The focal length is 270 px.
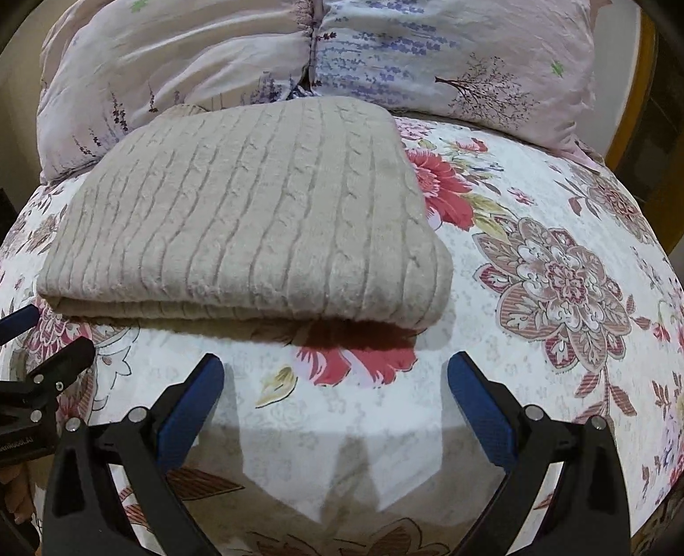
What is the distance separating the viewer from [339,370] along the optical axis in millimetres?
110

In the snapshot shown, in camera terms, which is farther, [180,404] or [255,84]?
[255,84]

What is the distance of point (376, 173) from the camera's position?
12.7cm

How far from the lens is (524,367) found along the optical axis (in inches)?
4.29

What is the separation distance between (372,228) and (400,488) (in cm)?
10.3

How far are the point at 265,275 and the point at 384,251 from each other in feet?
0.142

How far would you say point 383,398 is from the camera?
10.2 cm

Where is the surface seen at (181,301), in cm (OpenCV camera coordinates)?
(-6.7, 0.9, 10.0)

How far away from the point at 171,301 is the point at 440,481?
13.5cm

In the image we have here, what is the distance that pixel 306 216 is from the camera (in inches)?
4.29

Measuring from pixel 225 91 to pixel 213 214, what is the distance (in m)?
0.227

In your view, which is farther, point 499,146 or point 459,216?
point 499,146

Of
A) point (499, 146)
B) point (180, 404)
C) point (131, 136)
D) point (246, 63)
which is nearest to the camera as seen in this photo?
point (180, 404)

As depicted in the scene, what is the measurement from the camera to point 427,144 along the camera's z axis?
0.243 metres

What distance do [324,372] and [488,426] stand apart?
0.224 ft

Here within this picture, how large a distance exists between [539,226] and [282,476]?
0.236 m

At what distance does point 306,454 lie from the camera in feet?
0.286

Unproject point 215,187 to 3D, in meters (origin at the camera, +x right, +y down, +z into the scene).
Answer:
(-0.062, -0.045, 0.120)

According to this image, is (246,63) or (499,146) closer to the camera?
(246,63)

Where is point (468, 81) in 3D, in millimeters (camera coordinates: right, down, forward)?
(152, -237, 238)

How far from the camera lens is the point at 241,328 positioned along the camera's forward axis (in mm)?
121

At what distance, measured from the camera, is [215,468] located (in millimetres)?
81

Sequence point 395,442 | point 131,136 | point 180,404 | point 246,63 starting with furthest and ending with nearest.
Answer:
1. point 246,63
2. point 131,136
3. point 395,442
4. point 180,404
